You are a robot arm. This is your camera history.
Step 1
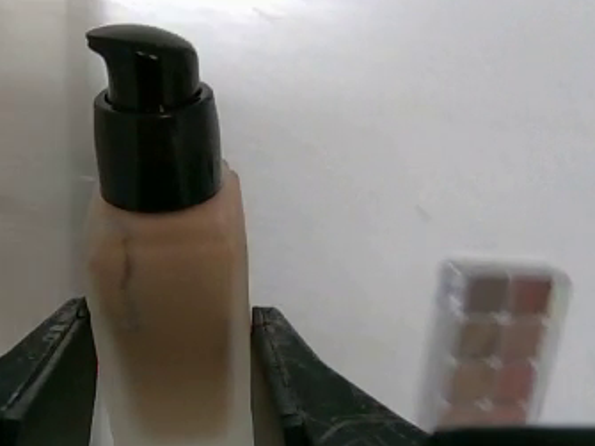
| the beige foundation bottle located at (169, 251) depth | 12.8 cm |
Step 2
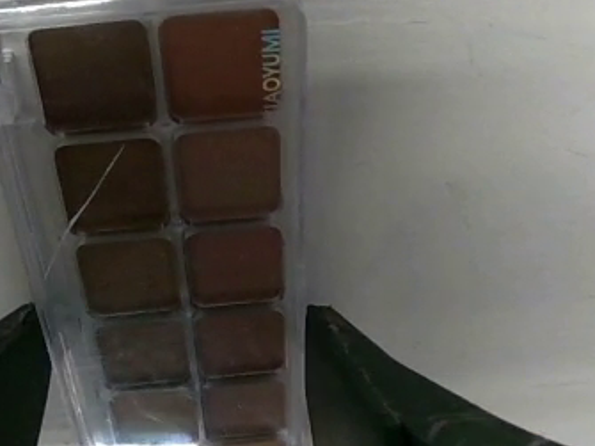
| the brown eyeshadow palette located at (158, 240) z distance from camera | 12.8 cm |
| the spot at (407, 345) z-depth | 16.6 cm |
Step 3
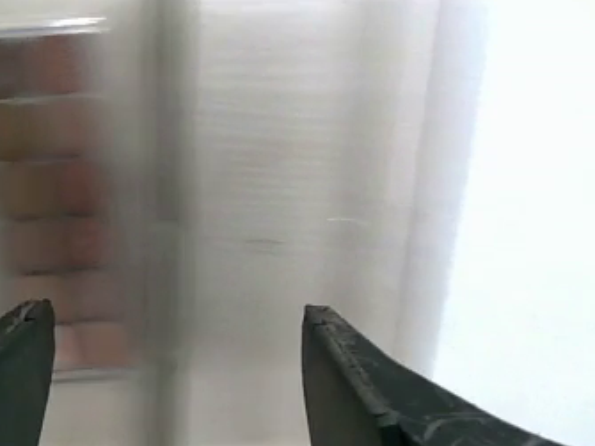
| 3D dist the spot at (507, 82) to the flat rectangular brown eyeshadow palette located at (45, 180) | 17.0 cm |
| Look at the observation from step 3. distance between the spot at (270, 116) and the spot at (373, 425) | 17.8 cm |
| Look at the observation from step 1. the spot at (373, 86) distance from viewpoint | 27.6 cm |
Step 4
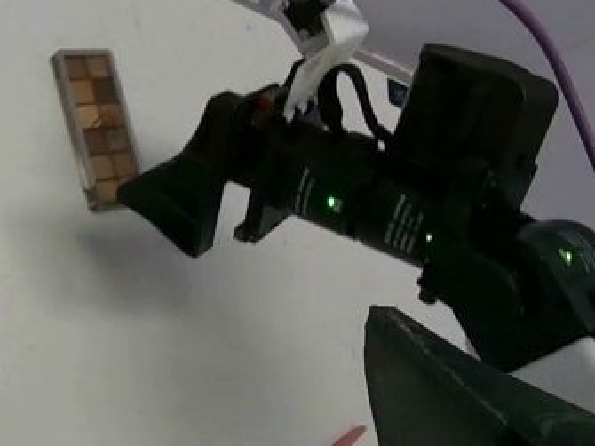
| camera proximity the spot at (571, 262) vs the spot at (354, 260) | The spot at (571, 262) |
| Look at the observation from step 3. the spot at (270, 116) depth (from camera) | 25.0 cm |
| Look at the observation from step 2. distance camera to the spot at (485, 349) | 17.0 cm |
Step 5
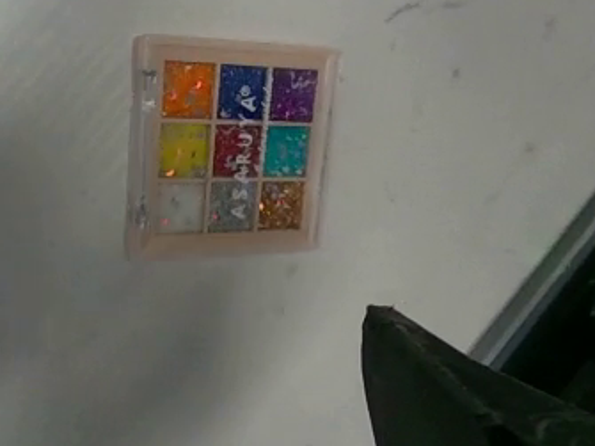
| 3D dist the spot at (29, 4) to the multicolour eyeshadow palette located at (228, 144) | 7.7 cm |
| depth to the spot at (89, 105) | 20.8 cm |
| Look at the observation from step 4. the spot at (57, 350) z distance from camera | 48.2 cm |
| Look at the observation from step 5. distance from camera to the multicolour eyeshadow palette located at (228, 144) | 23.5 cm |
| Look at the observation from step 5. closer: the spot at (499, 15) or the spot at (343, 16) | The spot at (343, 16) |
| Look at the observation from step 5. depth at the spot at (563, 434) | 8.3 cm |
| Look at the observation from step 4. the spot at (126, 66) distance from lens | 58.2 cm |
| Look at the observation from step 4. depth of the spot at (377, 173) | 39.0 cm |
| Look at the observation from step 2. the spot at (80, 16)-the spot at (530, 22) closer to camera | The spot at (80, 16) |
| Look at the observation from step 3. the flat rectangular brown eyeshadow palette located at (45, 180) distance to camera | 23.8 cm |
